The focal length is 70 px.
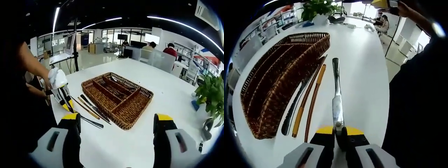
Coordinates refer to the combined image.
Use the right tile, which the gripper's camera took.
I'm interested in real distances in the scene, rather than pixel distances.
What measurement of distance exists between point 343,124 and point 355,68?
13.9 cm

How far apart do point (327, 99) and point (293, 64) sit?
9.8 cm

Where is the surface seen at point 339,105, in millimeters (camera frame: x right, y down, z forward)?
(-1, 28, 138)

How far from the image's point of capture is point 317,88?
150mm

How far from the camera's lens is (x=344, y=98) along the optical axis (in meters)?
0.145

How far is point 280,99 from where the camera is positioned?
0.103m

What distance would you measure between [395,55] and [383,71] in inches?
92.41

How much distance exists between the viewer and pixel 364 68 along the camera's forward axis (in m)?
0.192

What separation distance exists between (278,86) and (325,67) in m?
0.124

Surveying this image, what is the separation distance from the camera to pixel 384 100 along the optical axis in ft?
0.490

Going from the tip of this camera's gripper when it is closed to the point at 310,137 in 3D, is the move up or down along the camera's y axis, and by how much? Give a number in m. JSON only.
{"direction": "down", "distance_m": 0.033}

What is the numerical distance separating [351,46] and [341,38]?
8.9 centimetres

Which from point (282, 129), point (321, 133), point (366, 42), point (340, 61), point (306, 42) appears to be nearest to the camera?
point (321, 133)

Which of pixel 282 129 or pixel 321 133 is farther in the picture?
pixel 282 129

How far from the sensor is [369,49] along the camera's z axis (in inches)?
9.91

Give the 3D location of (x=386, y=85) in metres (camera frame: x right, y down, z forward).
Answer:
(0.127, -0.015, 0.172)

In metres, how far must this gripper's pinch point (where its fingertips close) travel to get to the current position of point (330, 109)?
0.023

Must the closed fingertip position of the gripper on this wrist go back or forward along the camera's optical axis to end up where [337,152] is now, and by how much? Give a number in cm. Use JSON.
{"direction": "back", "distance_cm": 2.9}

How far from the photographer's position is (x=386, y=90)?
164mm

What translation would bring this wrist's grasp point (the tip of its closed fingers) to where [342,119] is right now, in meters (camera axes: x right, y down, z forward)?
(0.008, 0.001, 0.001)

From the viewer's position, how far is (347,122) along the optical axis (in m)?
0.123

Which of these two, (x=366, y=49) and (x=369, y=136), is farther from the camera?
(x=366, y=49)

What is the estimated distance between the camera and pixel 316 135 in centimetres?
7.1

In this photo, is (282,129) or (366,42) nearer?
(282,129)

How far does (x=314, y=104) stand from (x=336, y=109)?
42 mm

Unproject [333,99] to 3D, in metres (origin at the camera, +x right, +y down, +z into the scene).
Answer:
(-0.011, 0.018, 0.142)

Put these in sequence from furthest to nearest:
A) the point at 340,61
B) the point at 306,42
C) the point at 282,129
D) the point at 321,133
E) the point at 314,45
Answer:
the point at 306,42 > the point at 340,61 > the point at 314,45 > the point at 282,129 > the point at 321,133
